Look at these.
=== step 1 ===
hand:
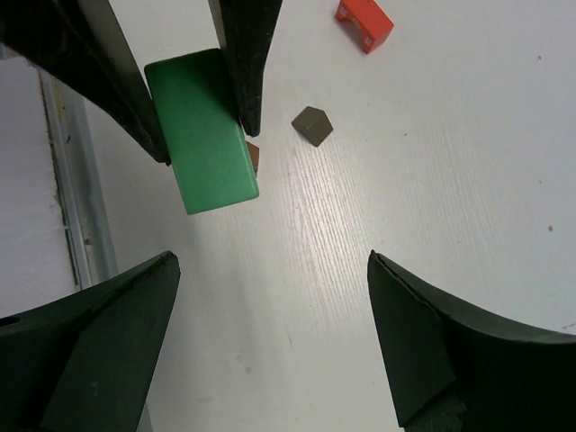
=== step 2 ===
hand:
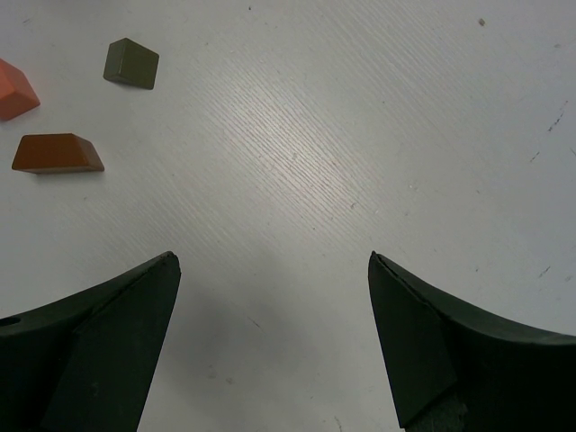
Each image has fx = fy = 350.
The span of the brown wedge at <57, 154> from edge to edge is 28 mm.
